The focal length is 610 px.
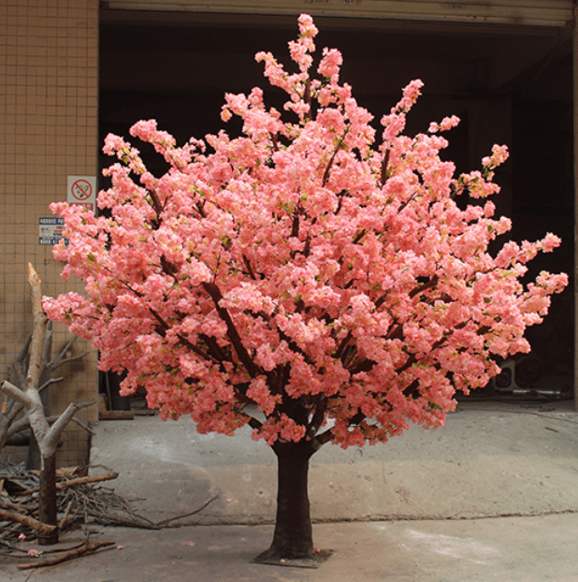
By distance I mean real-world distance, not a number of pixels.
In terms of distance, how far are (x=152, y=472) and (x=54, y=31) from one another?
427cm

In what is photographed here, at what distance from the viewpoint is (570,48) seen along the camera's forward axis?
838 centimetres

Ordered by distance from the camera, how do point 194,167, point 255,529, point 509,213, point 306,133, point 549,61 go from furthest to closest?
point 509,213
point 549,61
point 255,529
point 194,167
point 306,133

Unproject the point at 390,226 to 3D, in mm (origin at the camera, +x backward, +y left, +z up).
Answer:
(-3463, -574, 362)

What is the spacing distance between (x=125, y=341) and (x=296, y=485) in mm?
1432

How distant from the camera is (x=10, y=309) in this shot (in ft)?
18.9

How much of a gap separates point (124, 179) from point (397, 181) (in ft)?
5.02

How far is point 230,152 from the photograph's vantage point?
3.48m

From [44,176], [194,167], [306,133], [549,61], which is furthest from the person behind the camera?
[549,61]

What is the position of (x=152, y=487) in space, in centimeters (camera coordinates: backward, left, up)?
(-510, 113, -163)

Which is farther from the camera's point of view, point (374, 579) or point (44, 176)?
point (44, 176)

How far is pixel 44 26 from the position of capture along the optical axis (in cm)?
591

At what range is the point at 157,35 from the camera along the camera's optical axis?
8.52 m

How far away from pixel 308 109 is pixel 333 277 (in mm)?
1011

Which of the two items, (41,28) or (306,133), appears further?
(41,28)

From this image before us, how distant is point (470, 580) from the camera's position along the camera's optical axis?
3.48 m

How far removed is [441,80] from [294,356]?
829 centimetres

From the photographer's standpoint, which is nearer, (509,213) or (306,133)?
(306,133)

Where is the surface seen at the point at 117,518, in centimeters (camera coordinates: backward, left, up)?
(-465, 130, -173)

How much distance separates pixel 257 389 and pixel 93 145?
3.73m

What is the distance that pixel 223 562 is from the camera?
3830 mm

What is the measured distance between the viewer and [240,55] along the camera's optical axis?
9.22m

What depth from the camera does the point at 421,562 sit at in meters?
3.81
